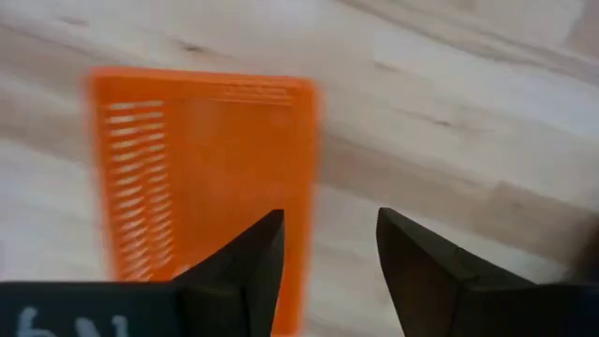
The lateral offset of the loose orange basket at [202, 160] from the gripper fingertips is 8 centimetres to the left.
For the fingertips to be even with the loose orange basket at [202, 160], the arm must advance 10 centimetres.
